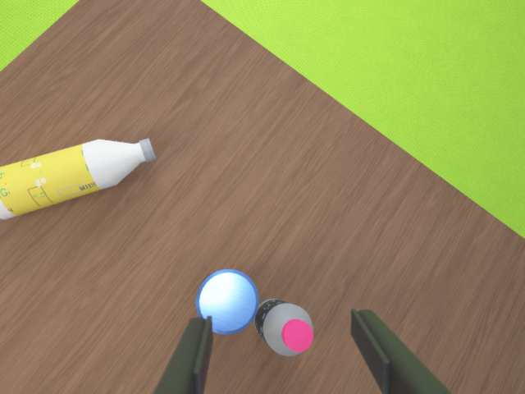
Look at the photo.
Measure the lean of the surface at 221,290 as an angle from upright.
90°
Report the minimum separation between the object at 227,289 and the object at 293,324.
1.7 cm
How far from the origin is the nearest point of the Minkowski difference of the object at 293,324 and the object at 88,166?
24.1 cm
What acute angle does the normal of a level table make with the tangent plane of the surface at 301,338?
90°
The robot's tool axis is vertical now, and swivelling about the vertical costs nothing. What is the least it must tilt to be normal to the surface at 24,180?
8°
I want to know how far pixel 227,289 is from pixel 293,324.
7.6 cm
